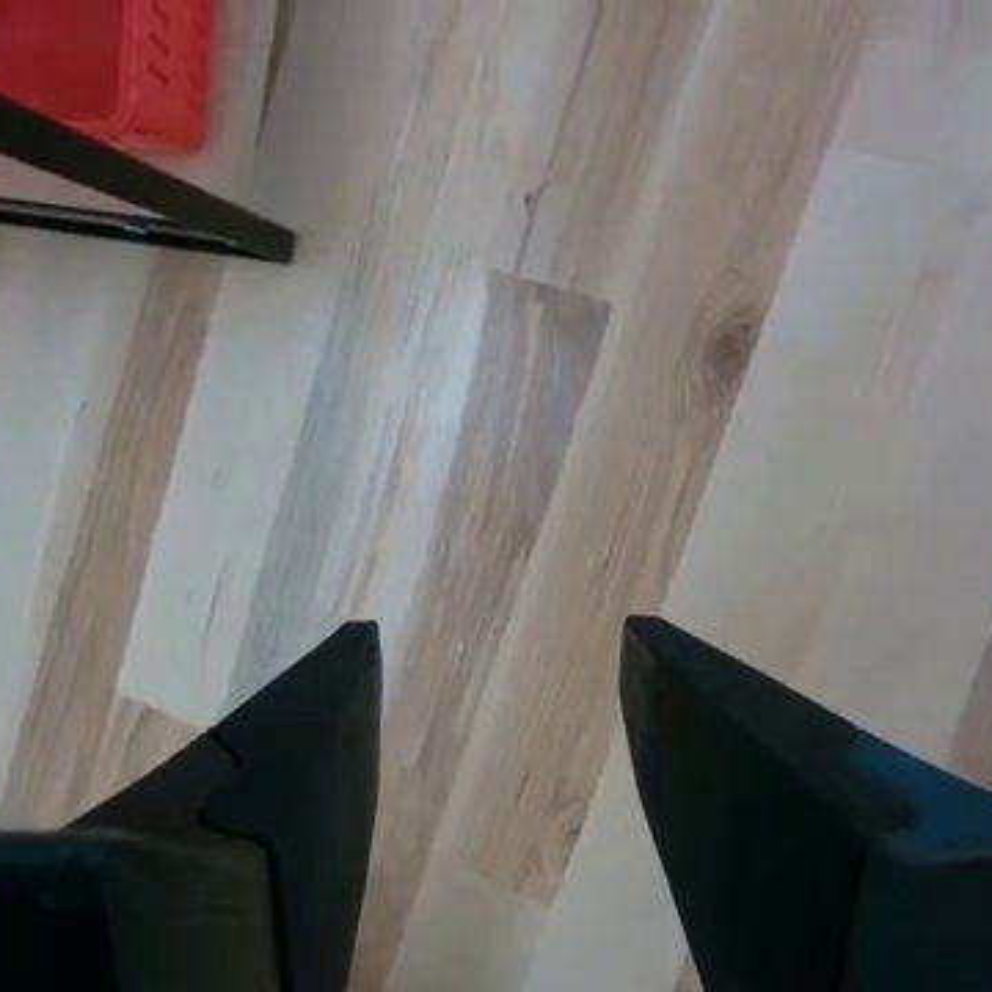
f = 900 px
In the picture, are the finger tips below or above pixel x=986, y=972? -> above
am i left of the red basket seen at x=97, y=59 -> no
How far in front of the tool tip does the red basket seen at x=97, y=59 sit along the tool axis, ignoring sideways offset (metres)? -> 0.228
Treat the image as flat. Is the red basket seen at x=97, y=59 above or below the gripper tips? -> above
